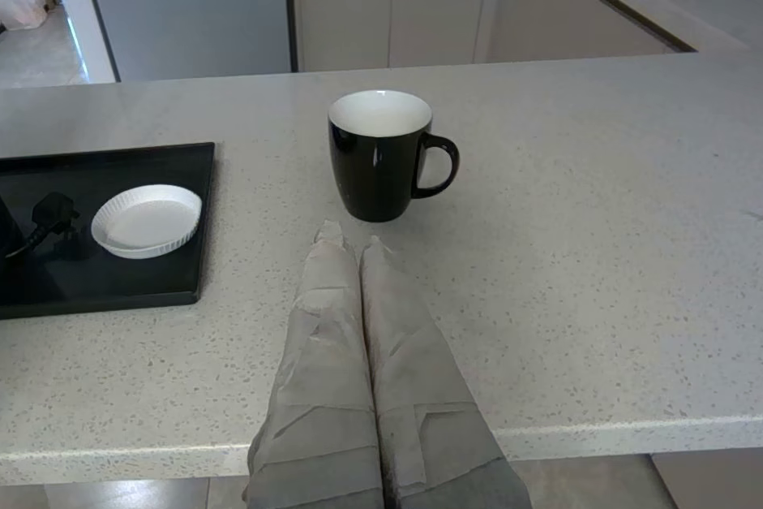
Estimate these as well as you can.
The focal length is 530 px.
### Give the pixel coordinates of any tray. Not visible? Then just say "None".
(x=115, y=285)

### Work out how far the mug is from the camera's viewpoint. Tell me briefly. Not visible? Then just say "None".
The mug sits about 43cm away.

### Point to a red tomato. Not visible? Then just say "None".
None

